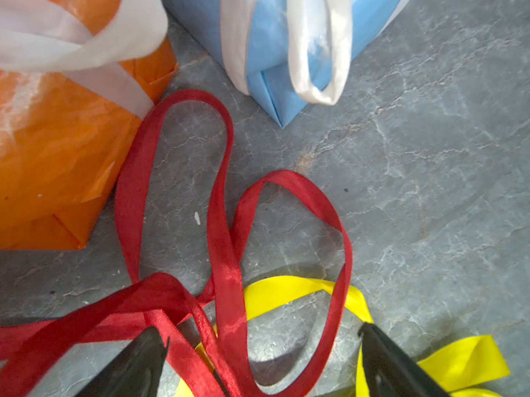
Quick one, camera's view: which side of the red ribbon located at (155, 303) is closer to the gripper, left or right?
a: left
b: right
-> b
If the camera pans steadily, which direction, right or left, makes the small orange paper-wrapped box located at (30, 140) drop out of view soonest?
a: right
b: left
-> a
